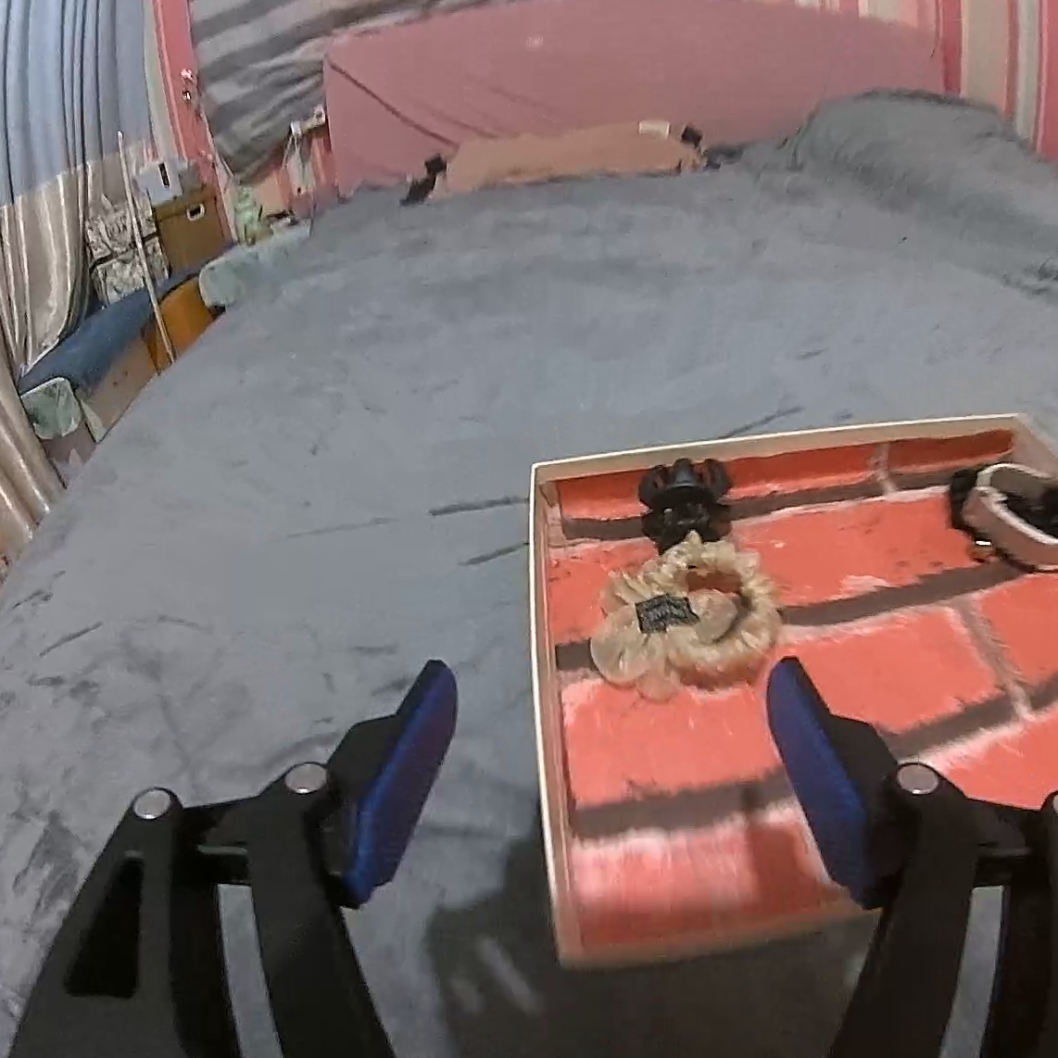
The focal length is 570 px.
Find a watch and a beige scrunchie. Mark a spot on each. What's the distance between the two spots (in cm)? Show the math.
Watch: pixel (1025, 518), depth ≈ 26.0 cm
Beige scrunchie: pixel (686, 615), depth ≈ 23.3 cm
Offset in the image plane ≈ 20.7 cm
Depth offset = 26.0 - 23.3 = 2.7 cm
Distance = √(offset in the image plane² + depth offset²) = √(20.7² + 2.7²) = 20.9 cm
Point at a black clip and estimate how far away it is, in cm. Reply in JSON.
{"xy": [686, 499], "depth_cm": 26.8}
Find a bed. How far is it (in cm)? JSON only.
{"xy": [608, 323], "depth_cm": 51.0}
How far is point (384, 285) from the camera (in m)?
0.672
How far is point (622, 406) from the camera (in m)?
0.403
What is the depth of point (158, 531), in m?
0.332
